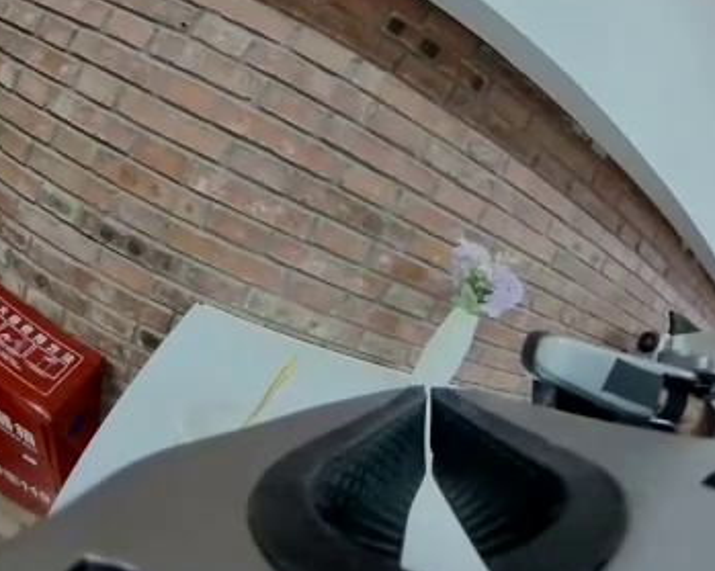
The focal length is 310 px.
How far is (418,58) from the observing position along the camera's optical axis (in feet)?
1.560

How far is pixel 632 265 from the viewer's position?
0.711 metres

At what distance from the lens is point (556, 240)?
64.6 cm

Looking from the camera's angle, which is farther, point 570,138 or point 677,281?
point 677,281

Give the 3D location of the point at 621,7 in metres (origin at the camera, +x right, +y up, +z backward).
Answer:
(0.497, 0.545, -0.312)

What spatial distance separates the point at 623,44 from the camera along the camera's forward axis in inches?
13.58

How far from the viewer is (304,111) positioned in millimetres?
500

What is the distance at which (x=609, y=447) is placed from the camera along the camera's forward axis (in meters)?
0.058

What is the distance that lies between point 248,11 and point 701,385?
0.751m

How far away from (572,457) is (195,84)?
65.7 centimetres

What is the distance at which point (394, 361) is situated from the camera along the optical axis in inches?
27.76

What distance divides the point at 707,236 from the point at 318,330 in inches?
44.86

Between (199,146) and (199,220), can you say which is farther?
(199,220)

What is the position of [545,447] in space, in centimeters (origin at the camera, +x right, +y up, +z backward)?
(4.4, -4.2, -6.4)

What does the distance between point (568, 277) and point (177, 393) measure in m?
0.851

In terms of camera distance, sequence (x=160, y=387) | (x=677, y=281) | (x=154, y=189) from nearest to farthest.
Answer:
(x=160, y=387) → (x=154, y=189) → (x=677, y=281)

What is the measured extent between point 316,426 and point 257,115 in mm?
552

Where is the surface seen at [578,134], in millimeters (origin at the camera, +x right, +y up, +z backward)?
(514, 353, -550)

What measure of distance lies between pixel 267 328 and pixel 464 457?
1.936 ft

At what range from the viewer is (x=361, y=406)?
10.2 centimetres

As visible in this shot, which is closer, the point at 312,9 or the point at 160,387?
the point at 160,387

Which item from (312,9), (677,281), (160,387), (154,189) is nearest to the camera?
(160,387)

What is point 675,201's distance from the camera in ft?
1.670
